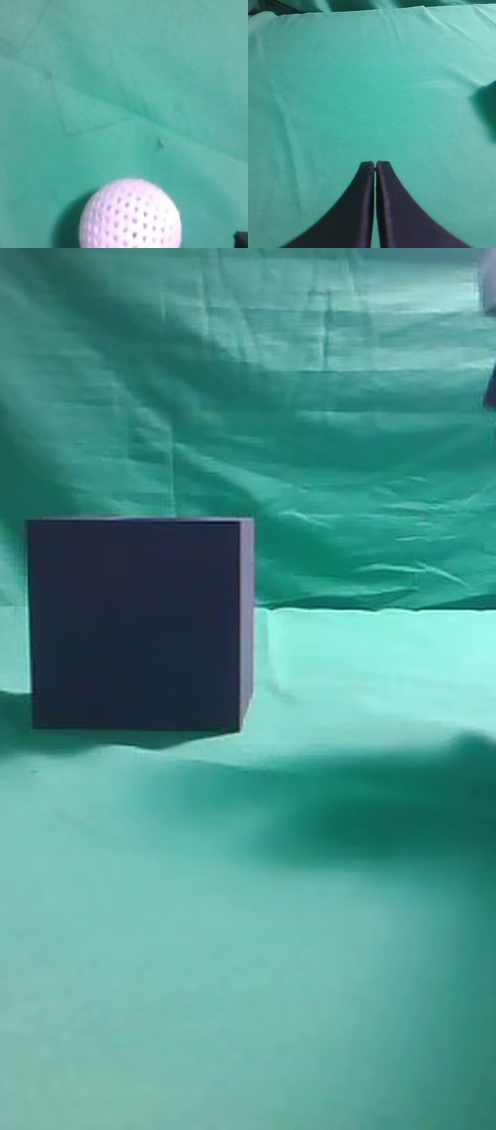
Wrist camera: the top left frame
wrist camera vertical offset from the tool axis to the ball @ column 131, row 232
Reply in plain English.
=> I'd say 1.1 cm down.
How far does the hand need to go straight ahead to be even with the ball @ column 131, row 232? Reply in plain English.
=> 1.2 cm in the pointing direction.
